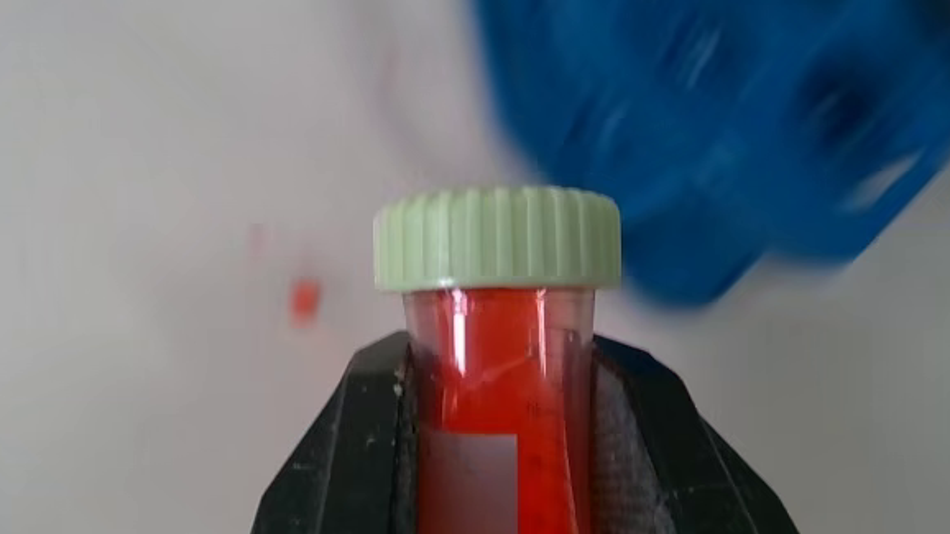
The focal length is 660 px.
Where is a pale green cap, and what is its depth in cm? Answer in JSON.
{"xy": [492, 237], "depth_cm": 8.0}
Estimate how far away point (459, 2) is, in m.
0.15
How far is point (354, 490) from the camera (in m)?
0.06
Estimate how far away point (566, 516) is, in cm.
8.2
